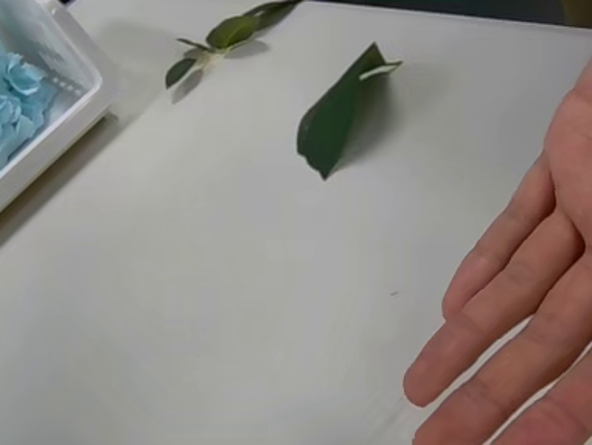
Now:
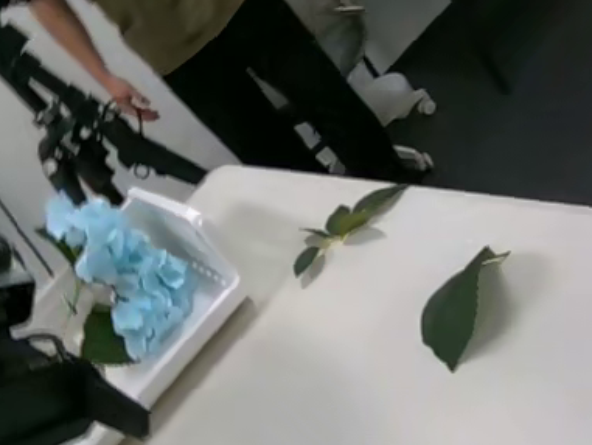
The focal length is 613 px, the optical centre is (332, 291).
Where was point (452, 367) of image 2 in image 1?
[325, 176]
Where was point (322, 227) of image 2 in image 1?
[202, 41]
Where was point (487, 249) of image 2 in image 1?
[374, 47]
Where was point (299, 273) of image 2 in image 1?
[170, 84]
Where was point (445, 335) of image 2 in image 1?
[319, 140]
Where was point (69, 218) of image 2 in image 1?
out of view
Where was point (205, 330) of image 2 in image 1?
[57, 141]
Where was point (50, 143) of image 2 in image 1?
out of view
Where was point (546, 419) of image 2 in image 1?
[415, 221]
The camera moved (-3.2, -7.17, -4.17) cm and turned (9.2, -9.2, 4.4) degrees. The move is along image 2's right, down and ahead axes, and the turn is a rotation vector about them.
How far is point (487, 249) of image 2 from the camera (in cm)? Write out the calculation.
Match in image 1: (374, 47)
Lens distortion: small
Corrected for the turn = (374, 47) rotated by (-9.2, 9.2, -4.4) degrees = (456, 145)
Disparity in y = 145 - 249 = -104 px
Pixels from centre = 145 - 291 = -146 px
Depth = (focal length · move down - pixels from centre · move ahead) / disparity = (613 · (-7.17) - (-146) · (-4.17)) / (-104) = (-4395.21 - 608.82) / (-104) = -5004.03 / (-104) = 48.1 cm
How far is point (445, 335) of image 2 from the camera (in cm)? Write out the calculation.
Match in image 1: (319, 140)
Lens distortion: small
Corrected for the turn = (319, 140) rotated by (-9.2, 9.2, -4.4) degrees = (409, 238)
Disparity in y = 238 - 335 = -97 px
Pixels from centre = 238 - 291 = -53 px
Depth = (focal length · move down - pixels from centre · move ahead) / disparity = (613 · (-7.17) - (-53) · (-4.17)) / (-97) = (-4395.21 - 221.01) / (-97) = -4616.22 / (-97) = 47.6 cm
